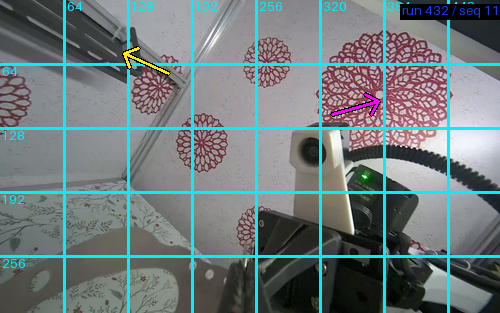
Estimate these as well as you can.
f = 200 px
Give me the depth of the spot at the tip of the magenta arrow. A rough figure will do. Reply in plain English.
0.66 m, roughly.
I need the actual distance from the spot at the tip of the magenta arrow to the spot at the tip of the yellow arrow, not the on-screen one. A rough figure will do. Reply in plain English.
Close to 0.74 m.
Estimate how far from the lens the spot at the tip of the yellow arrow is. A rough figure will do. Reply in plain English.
Maybe 0.49 m.
